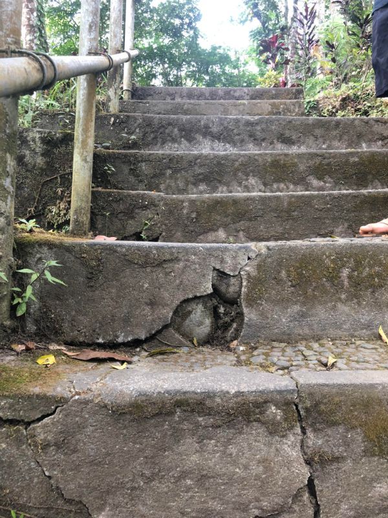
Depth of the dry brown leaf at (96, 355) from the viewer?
110.0 cm
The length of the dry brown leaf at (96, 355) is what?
13.6 cm
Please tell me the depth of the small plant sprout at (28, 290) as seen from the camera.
107.4 cm
